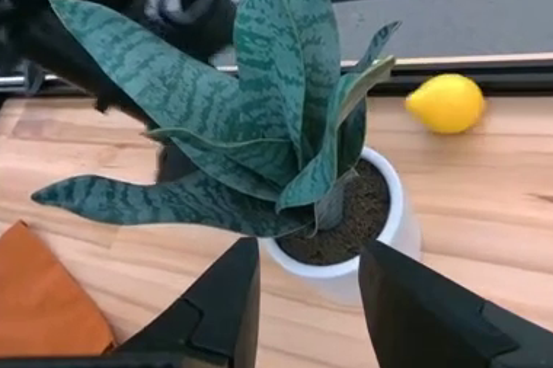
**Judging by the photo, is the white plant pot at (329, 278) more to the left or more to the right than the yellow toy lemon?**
left

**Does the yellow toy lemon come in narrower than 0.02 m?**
no

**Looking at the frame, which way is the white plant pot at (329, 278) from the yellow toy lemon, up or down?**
down

